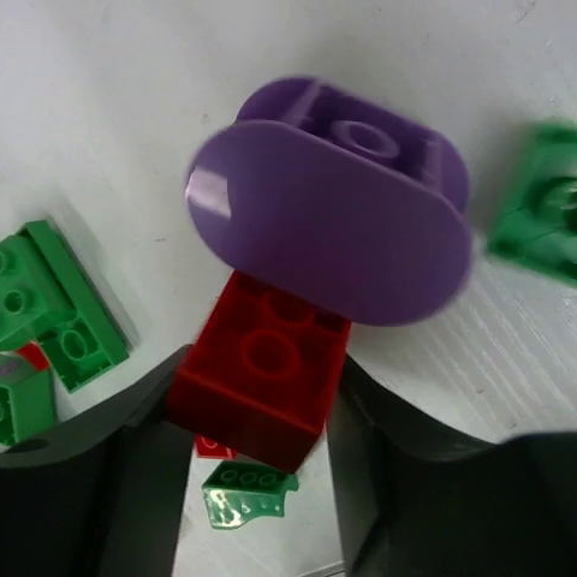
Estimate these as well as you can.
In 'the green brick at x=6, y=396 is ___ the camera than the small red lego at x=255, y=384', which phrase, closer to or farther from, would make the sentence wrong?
closer to
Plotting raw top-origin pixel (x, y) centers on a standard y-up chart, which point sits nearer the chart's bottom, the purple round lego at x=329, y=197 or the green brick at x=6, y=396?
the purple round lego
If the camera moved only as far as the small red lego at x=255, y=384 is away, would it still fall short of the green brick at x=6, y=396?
yes
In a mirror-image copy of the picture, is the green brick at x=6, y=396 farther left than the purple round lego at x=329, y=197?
no
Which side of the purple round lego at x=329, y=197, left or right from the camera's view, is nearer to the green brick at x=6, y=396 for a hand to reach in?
left
